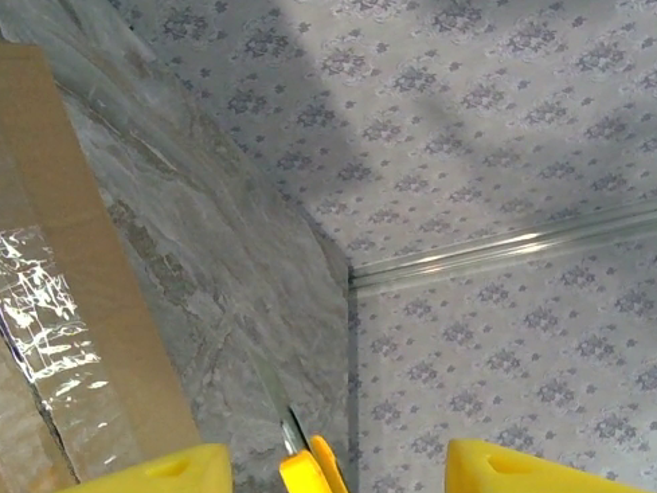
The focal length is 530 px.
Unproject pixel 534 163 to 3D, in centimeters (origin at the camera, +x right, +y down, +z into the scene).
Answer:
(28.4, -11.5, 73.2)

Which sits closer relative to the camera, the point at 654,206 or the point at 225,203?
the point at 225,203

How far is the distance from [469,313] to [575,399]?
0.679 ft

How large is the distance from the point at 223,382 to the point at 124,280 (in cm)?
33.6

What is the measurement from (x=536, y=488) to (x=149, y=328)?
19.3 cm

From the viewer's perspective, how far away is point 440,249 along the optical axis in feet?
2.981

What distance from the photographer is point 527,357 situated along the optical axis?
31.01 inches

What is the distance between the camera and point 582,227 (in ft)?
2.709

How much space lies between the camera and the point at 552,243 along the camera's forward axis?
2.776 feet

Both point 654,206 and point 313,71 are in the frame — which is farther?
point 654,206

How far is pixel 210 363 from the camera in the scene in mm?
521

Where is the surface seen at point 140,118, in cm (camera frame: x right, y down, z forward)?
(-18.2, -12.3, 51.4)

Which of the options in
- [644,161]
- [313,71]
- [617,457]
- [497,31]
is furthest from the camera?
[644,161]

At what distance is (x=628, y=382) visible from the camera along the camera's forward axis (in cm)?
71.0

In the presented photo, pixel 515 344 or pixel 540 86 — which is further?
pixel 515 344

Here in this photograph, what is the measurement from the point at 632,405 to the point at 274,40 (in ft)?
2.125

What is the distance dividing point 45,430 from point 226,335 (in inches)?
15.12

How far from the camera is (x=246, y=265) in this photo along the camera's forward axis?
0.625m

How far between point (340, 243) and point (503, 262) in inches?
10.80

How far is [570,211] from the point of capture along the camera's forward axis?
82.1 centimetres

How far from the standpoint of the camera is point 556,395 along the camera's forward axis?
743 mm

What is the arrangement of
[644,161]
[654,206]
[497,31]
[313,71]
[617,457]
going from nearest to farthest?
1. [497,31]
2. [313,71]
3. [617,457]
4. [644,161]
5. [654,206]

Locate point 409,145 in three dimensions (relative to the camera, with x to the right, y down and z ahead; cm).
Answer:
(10.7, -13.3, 70.8)
